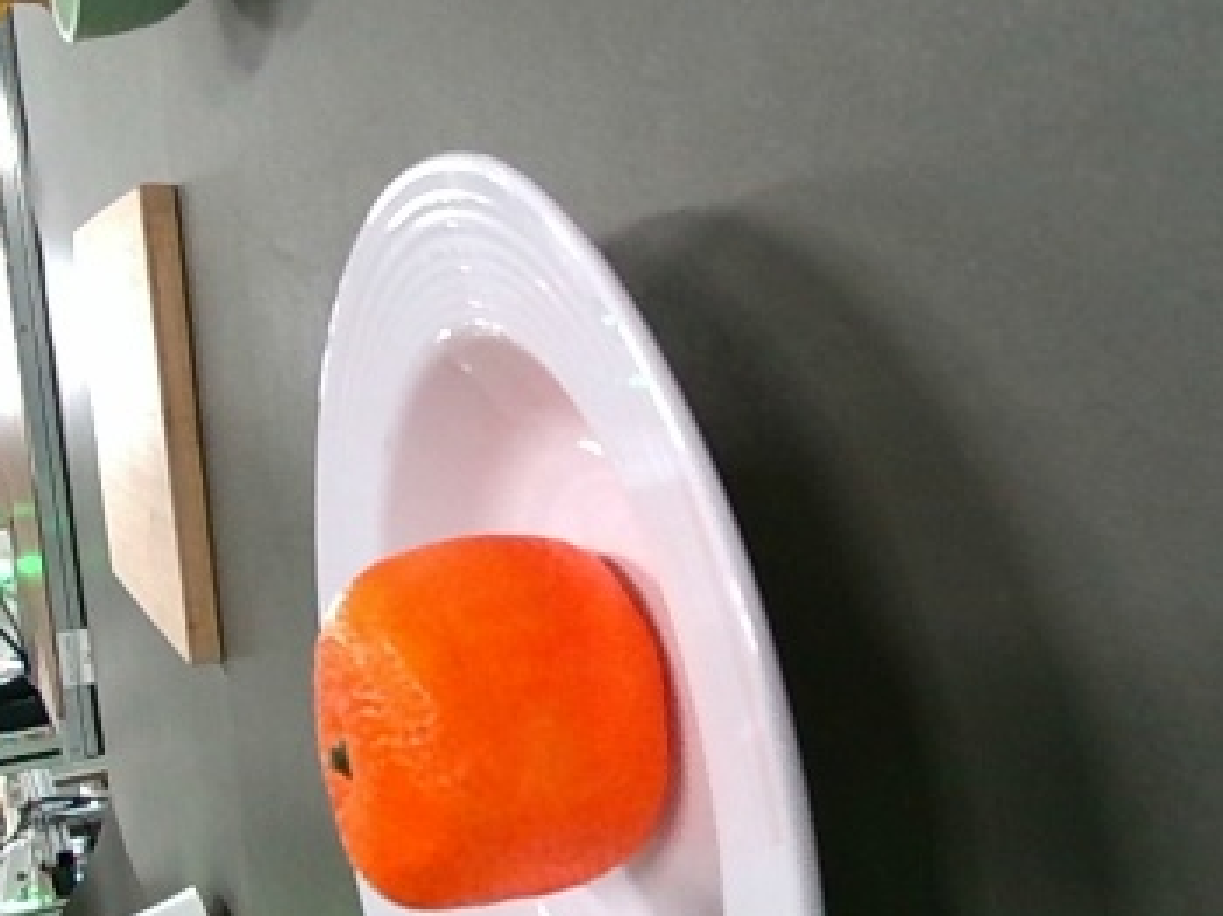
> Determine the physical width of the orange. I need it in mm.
60 millimeters or so.
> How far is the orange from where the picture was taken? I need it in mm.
It's about 223 millimeters away.
